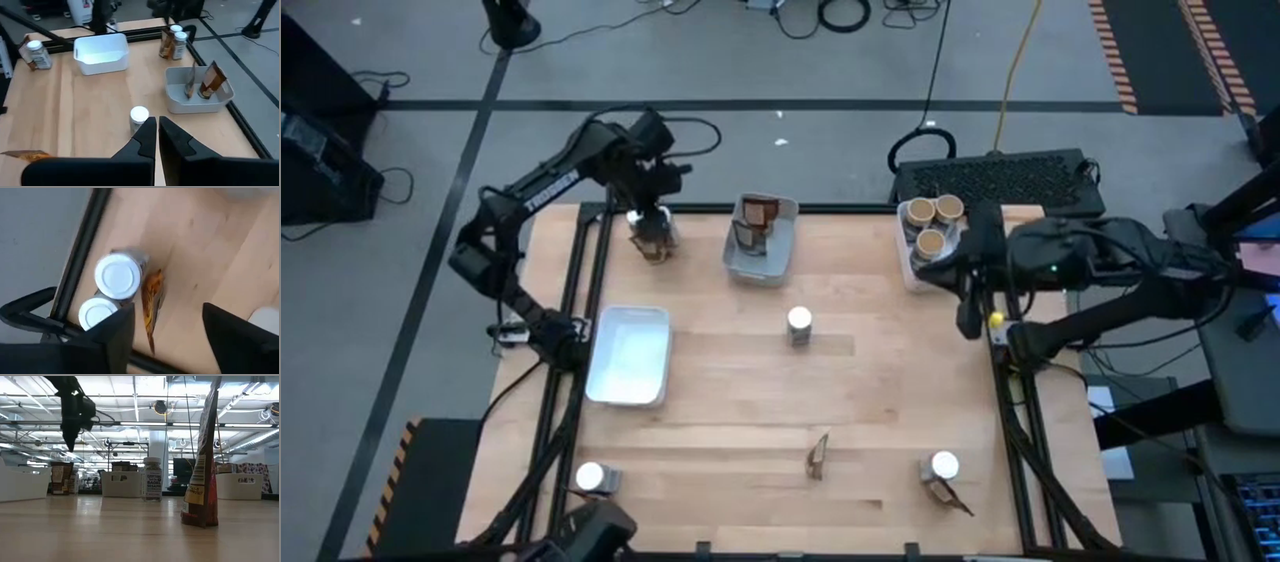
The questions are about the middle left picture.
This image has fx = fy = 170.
TCP correction for the black frame rail seen at 78,255 - Left by 120 millimetres; up by 11 millimetres
measured fingertip distance to the orange packet seen at 152,299 - 67 millimetres
gripper advance to level with the black frame rail seen at 78,255 - 143 millimetres
